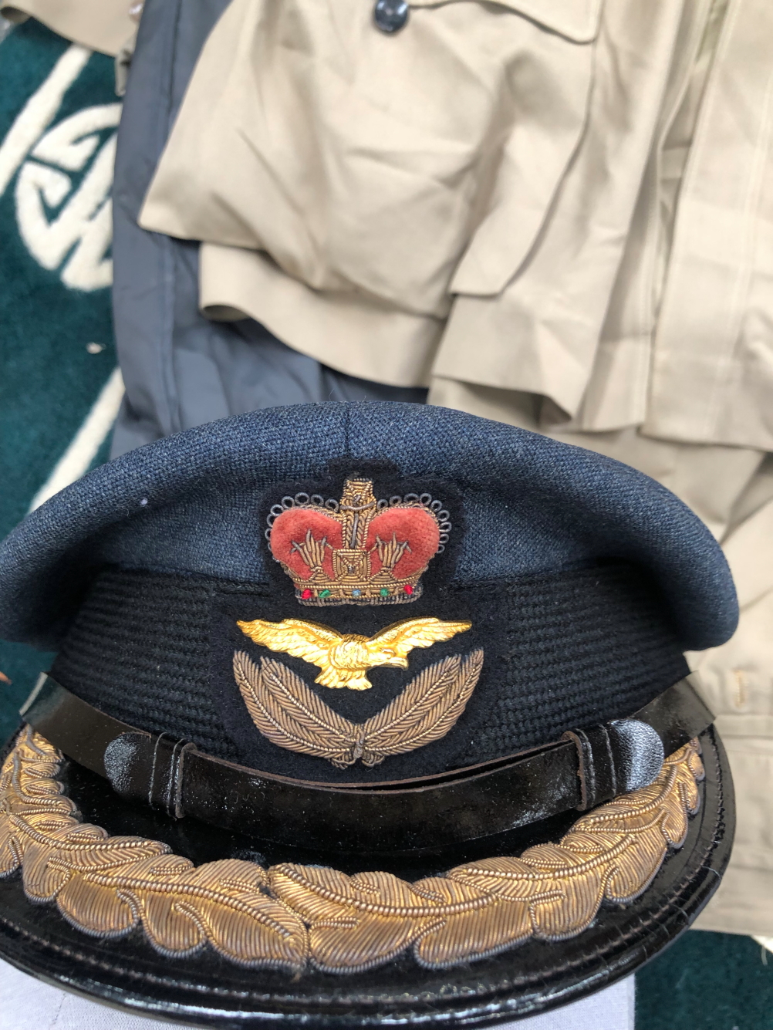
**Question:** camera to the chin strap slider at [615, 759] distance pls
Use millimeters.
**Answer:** Around 243 millimeters.

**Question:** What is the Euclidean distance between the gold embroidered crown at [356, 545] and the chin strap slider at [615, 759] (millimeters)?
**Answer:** roughly 84 millimeters

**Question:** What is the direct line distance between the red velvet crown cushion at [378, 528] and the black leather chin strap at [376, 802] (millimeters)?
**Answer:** Just about 67 millimeters.

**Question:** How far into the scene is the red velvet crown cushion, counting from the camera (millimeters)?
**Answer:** The camera is 225 millimeters from the red velvet crown cushion.

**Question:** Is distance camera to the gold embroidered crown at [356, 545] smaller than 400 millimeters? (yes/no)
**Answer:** Yes

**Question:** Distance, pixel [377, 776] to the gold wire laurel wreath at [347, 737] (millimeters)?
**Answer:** I get 15 millimeters.

